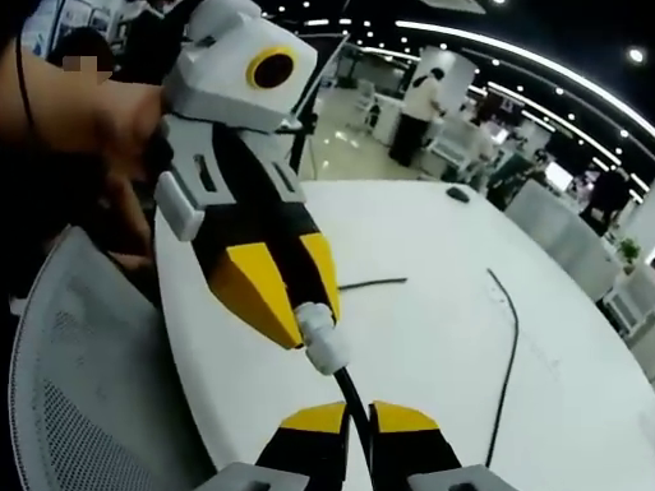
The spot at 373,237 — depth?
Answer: Approximately 563 millimeters.
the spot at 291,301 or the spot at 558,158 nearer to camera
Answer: The spot at 291,301 is the nearer one.
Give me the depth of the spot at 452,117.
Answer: 2508 millimeters, roughly.
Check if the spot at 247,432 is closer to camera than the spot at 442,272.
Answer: yes
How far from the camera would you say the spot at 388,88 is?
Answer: Around 4921 millimeters.
